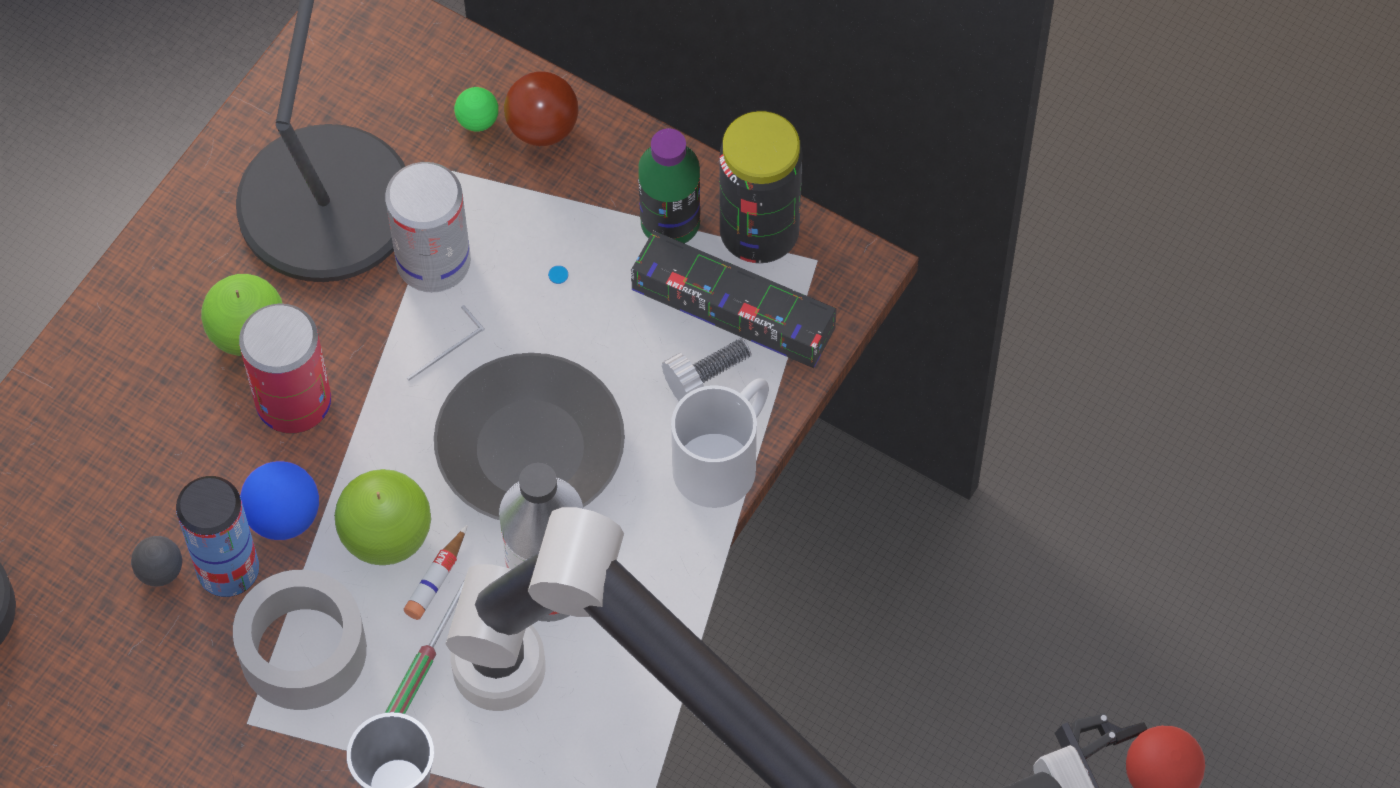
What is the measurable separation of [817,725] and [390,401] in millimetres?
912

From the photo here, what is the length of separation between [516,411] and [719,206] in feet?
0.837

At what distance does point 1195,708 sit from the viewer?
12.350 ft

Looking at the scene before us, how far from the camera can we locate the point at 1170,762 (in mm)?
2704

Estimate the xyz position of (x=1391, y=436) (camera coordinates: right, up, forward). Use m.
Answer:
(0.779, -0.048, 3.912)

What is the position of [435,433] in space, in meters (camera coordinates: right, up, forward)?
(-0.227, -0.034, 2.973)

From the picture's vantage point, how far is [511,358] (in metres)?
3.006

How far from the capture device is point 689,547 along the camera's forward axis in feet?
9.679

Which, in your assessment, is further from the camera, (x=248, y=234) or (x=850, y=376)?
(x=850, y=376)

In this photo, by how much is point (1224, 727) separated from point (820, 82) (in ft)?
2.994

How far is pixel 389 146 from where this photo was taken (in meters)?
3.117

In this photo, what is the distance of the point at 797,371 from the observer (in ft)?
9.933

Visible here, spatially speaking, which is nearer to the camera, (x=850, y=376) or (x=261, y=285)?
(x=261, y=285)

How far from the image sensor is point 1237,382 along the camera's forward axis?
12.940ft

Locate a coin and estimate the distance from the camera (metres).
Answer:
(558,274), 3.069 metres

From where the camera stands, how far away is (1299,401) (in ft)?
12.903

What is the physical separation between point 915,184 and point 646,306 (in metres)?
0.423

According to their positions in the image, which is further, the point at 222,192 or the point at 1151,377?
the point at 1151,377

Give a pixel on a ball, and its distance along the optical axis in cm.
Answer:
(476, 109), 310.7 cm
